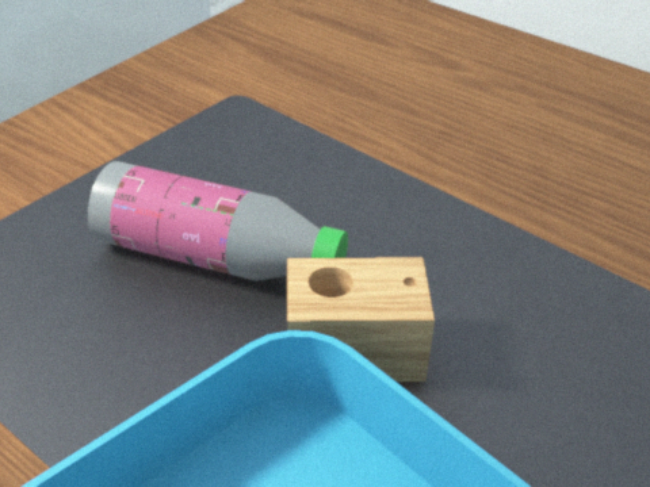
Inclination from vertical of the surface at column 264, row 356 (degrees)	0
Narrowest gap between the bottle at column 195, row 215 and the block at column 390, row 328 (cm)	1.1
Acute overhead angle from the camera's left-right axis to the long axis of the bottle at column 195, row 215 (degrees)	19
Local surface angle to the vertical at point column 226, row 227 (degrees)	44
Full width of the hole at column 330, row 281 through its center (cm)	2.4
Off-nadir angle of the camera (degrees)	50
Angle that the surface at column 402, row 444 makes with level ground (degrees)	90
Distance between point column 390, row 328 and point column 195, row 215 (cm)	13.5
